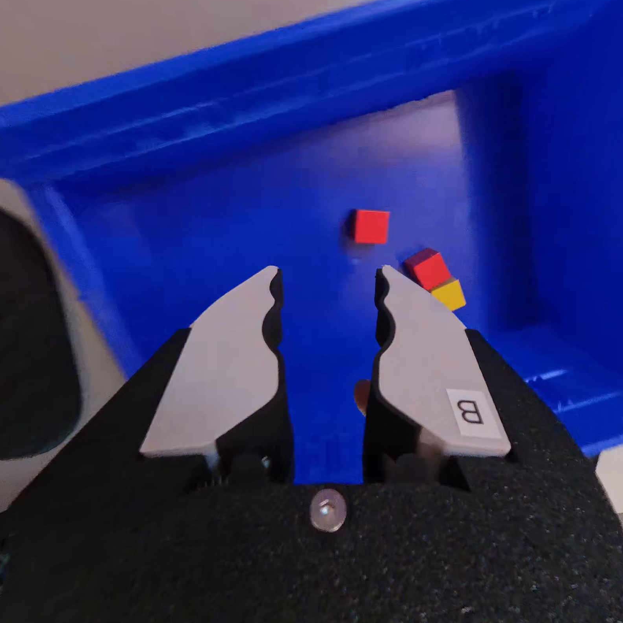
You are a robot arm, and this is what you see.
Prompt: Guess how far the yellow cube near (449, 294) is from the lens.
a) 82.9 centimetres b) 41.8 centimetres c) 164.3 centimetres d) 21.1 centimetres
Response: d

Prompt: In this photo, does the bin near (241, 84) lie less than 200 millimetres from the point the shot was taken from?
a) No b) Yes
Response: b

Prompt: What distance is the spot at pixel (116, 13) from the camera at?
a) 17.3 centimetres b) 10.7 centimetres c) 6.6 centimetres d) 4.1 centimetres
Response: a

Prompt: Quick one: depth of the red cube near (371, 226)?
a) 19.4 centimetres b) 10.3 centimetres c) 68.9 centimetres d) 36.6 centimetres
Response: a

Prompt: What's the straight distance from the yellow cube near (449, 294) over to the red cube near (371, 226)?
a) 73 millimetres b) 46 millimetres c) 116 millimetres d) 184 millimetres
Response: a

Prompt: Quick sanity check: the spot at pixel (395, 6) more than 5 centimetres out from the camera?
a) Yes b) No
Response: a

